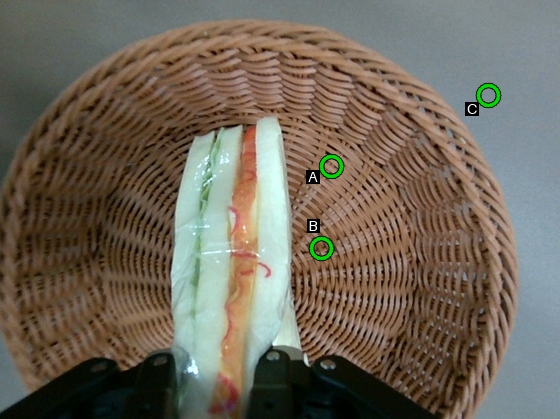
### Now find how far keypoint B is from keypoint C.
Just about 5.9 inches.

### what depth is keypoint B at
About 8.9 inches from the camera.

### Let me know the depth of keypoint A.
The camera is 8.4 inches from keypoint A.

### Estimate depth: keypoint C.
Depth: 8.7 inches.

